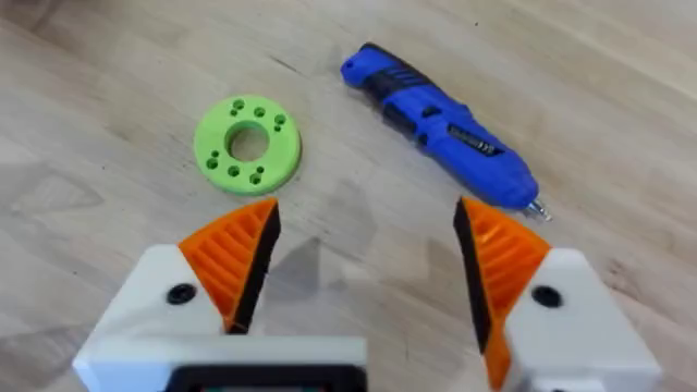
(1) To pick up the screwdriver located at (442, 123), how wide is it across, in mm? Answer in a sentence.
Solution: Width-wise, the screwdriver located at (442, 123) comes in at 51 millimeters.
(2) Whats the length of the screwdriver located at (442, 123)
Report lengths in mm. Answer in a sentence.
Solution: The overall length of the screwdriver located at (442, 123) works out to 235 millimeters.
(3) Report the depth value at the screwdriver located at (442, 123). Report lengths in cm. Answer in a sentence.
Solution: The screwdriver located at (442, 123) has a depth from the camera of 34.2 centimeters.
